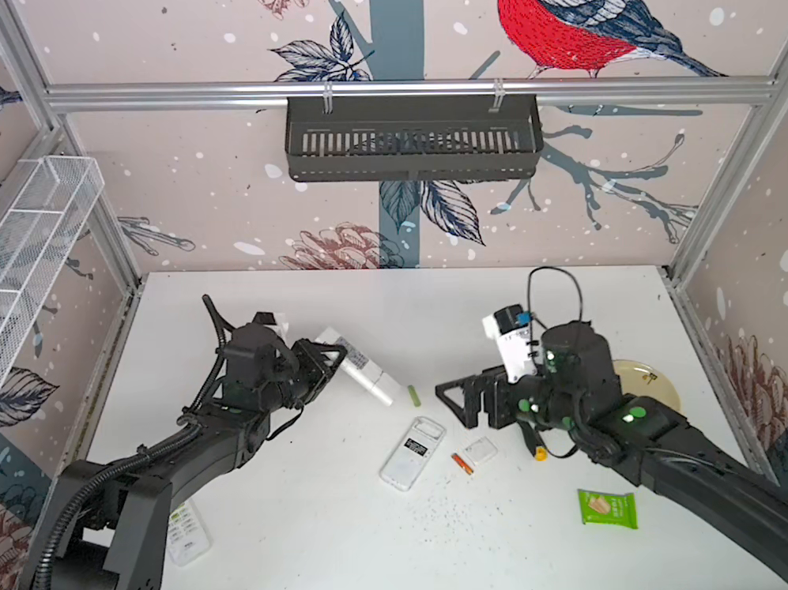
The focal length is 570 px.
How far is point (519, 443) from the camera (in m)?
0.973
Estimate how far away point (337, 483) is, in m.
0.923
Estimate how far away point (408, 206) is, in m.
1.154
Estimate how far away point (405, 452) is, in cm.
95.1
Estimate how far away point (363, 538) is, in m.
0.872
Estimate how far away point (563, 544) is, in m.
0.884
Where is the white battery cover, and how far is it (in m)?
(481, 449), 0.981 m
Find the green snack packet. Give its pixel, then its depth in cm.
(596, 508), 88.9 cm
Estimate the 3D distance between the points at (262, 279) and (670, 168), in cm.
84.0
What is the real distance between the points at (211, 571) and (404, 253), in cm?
71.4
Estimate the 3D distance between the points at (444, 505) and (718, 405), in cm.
54.2
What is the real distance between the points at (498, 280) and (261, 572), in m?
0.742
